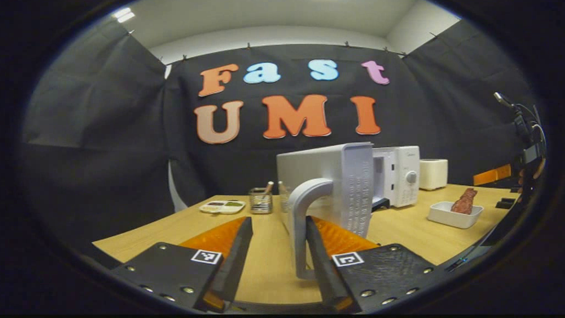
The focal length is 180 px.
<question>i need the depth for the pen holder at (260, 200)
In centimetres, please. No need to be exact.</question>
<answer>The pen holder at (260, 200) sits 60 cm from the camera.</answer>
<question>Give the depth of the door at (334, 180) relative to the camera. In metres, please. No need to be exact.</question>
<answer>The z-distance from the camera to the door at (334, 180) is 0.13 m.</answer>
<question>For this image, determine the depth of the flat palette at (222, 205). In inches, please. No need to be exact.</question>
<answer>In camera coordinates, the flat palette at (222, 205) has a depth of 26 in.</answer>
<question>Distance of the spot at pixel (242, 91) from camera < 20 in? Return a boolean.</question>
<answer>False</answer>
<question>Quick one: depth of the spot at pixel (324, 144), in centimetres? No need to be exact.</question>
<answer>The camera is separated from the spot at pixel (324, 144) by 93 cm.</answer>
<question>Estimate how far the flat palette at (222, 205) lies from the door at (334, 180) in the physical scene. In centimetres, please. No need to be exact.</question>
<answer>The estimated distance from the flat palette at (222, 205) to the door at (334, 180) is 63 cm.</answer>
